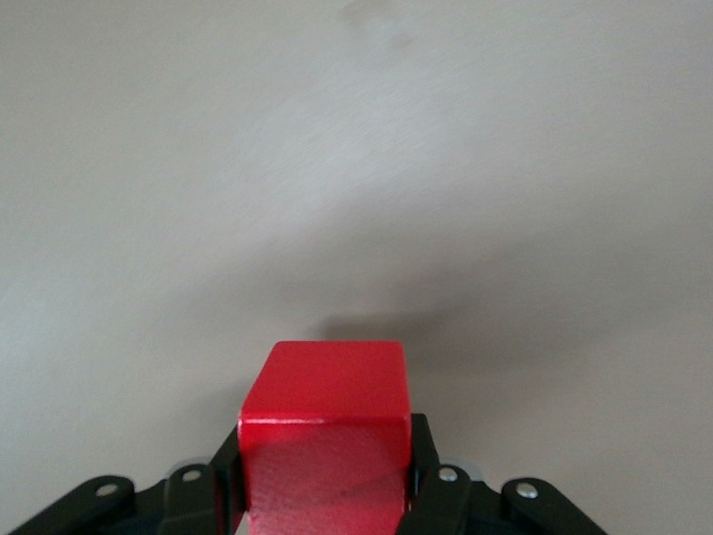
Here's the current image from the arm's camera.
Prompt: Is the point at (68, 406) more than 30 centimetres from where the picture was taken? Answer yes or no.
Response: no

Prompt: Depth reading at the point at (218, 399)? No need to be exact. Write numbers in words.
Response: twenty-one centimetres

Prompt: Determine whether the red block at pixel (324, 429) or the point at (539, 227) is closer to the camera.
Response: the red block at pixel (324, 429)

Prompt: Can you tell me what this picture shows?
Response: A red block sits between the black fingers of a gripper, in front of a plain pale grey surface.

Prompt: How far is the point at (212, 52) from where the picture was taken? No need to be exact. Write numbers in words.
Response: nineteen centimetres

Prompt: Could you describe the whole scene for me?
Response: At the bottom of the view, two black gripper fingers with round metal fasteners sit on either side of a glossy red block. Behind them is a plain, pale grey surface with soft shadows and a faint smudge near the top. Nothing else is in view.

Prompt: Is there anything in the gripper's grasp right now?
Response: Yes, it appears to be holding a red block between its black fingers.

